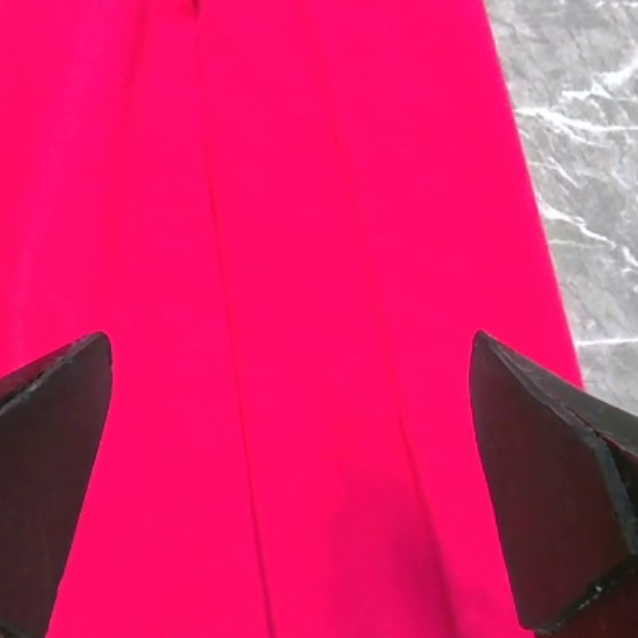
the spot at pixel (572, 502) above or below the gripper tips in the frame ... below
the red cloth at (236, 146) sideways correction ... 1 inch to the left
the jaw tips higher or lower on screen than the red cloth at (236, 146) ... lower
